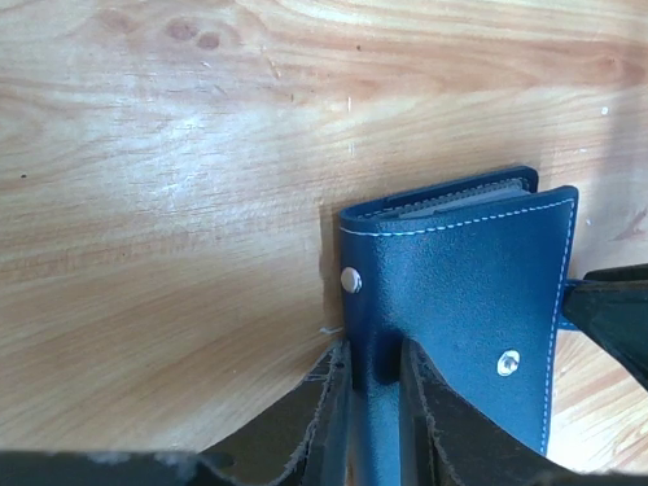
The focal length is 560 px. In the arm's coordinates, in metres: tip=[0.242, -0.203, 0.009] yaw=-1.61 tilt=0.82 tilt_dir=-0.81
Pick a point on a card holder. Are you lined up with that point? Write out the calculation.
Card holder: at (456, 246)
Going straight down, the gripper lands at: (371, 350)
Gap right in the picture ≈ 0.020 m
Gap up in the picture ≈ 0.027 m
Picture right, in the arm's axes = (cos(yaw), sin(yaw)) = (cos(-1.61), sin(-1.61)) = (-0.039, -0.999)
Picture up, in the arm's axes = (-sin(yaw), cos(yaw)) = (0.999, -0.039)
Move = gap right · picture right + gap up · picture up = 0.020 · (-0.039, -0.999) + 0.027 · (0.999, -0.039) = (0.026, -0.021) m
Target = tip + move = (0.242, -0.203) + (0.026, -0.021) = (0.268, -0.224) m
Length of the move = √(0.026² + (-0.021)²) = 0.033 m
Lined up (within 0.02 m)? 0.033 ≥ 0.02, so no
